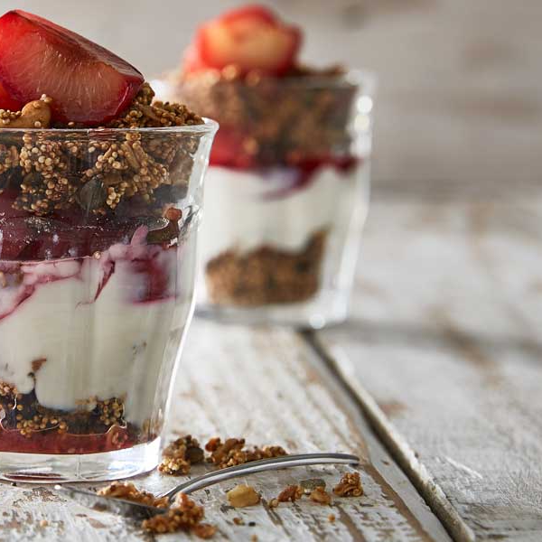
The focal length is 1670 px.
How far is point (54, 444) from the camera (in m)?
0.428
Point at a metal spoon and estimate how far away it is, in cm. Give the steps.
Location: (204, 481)
Edges: (52, 488), (356, 455)
Size in pixels = √((356 - 52)² + (488 - 455)²) = 306 px
Actual size ≈ 7.7 cm
Depth = focal length × actual size / size in pixels = 1670 × 7.7 / 306 = 42.0 cm
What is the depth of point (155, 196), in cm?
41.8
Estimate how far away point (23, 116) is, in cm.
41.2
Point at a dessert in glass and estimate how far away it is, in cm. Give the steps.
Location: (51, 251)
Edges: (41, 17), (57, 479)
Size in pixels = √((57 - 41)² + (479 - 17)²) = 462 px
Actual size ≈ 11.7 cm
Depth = focal length × actual size / size in pixels = 1670 × 11.7 / 462 = 42.3 cm
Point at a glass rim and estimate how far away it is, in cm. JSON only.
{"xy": [155, 130], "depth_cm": 41.3}
